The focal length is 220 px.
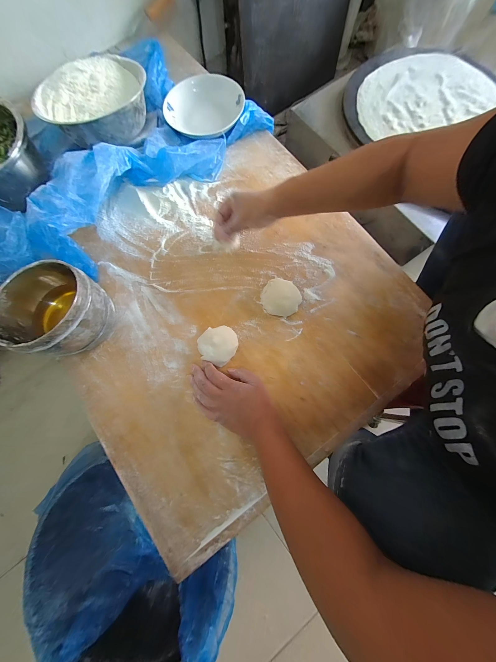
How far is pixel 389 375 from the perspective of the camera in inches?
16.28

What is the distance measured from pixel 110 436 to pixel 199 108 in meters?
0.79

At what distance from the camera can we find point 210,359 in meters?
0.41

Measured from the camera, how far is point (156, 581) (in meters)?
0.54

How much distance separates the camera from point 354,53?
1.00 m

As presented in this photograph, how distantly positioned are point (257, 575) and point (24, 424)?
83.9 centimetres

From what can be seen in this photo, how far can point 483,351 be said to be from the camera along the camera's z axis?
21.7 cm

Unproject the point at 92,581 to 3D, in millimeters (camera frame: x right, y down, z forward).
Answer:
(-365, 586, 505)

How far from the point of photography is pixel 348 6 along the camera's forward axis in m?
0.87

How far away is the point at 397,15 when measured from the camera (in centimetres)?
79.7

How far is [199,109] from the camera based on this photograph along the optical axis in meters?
0.55

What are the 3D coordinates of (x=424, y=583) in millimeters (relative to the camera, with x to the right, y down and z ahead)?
(133, 190, 162)

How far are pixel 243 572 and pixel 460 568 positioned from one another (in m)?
0.67

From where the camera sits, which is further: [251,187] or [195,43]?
[195,43]

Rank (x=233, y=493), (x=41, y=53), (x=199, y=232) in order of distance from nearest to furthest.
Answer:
(x=233, y=493) → (x=199, y=232) → (x=41, y=53)

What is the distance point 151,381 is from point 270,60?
47.05 inches

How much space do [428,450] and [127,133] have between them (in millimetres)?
840

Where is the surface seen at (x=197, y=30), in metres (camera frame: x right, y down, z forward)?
(-0.177, -1.044, 0.751)

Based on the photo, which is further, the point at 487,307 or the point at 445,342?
the point at 445,342

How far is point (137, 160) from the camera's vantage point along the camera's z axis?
0.47 metres

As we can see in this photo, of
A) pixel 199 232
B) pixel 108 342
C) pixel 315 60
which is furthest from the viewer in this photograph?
pixel 315 60

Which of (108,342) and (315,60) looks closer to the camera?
(108,342)

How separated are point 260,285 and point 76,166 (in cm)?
42.2
